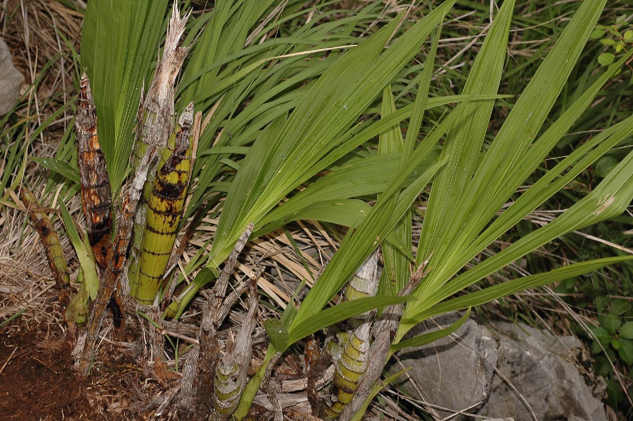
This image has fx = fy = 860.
wondering how long the dried leaf sheath at (x=156, y=126) is
Answer in cm. Tell me briefly.
Answer:
The longest side of the dried leaf sheath at (x=156, y=126) is approximately 21.6cm.
wondering how long the papery brown sheath at (x=95, y=187) is
Answer in cm. Tell me briefly.
Answer:
The longest side of the papery brown sheath at (x=95, y=187) is approximately 19.9cm.
Please work out how wide the dried leaf sheath at (x=156, y=126) is. Answer in cm. Tell me briefly.
Answer:
The width of the dried leaf sheath at (x=156, y=126) is 2.5cm.
Give me the range from the camera to the papery brown sheath at (x=95, y=187). Answer in cm. Tell me briefly.
Answer:
The papery brown sheath at (x=95, y=187) has a depth from the camera of 65.9cm.
Give the depth of the dried leaf sheath at (x=156, y=126) relative to the camera. Answer in cm. Tell me briefly.
Answer:
The dried leaf sheath at (x=156, y=126) sits 64.3cm from the camera.
Does the papery brown sheath at (x=95, y=187) fit in 1cm of space side to side?
Answer:
no
